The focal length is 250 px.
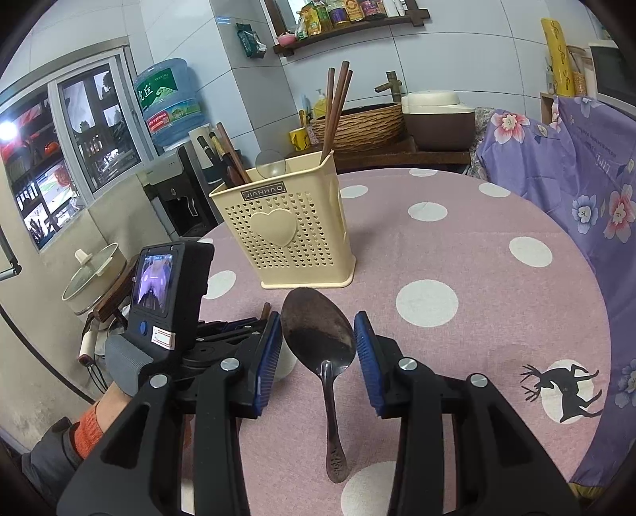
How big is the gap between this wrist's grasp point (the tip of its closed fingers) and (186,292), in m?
0.090

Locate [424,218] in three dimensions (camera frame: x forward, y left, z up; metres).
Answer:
(0.376, -0.175, 0.064)

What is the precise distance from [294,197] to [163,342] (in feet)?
0.576

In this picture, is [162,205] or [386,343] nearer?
[386,343]

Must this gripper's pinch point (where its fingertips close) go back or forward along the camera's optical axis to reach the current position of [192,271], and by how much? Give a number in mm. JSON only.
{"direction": "forward", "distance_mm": 21}

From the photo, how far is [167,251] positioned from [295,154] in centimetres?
100.3

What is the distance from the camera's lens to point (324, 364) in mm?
112

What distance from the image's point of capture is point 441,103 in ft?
1.695

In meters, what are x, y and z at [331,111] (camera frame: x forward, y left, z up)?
(0.226, -0.014, 0.153)

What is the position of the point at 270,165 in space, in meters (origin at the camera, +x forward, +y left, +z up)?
(0.274, 0.057, 0.109)

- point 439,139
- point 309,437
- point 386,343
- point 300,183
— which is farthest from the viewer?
point 439,139

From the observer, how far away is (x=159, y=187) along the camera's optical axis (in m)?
0.905

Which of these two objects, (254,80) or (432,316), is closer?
(432,316)

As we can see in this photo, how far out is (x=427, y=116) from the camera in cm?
55.4

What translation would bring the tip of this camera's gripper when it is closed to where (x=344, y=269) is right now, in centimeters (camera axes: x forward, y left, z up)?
(16.7, -3.0, 2.0)

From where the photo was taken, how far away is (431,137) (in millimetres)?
603

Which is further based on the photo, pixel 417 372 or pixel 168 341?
pixel 168 341

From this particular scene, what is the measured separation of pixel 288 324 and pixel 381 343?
5.0 cm

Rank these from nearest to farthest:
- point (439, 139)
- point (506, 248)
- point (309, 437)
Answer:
point (309, 437) < point (506, 248) < point (439, 139)

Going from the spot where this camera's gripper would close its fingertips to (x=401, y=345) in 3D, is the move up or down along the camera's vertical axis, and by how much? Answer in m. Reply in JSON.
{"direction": "down", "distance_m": 0.050}

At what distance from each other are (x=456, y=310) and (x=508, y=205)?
0.882 ft

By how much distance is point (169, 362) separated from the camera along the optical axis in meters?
0.121

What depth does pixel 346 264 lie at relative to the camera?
0.298 meters

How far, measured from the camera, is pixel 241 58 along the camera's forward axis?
2.474 ft

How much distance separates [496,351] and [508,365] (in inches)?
0.80

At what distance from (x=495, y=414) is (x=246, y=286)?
0.355 meters

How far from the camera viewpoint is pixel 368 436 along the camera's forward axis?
0.511 ft
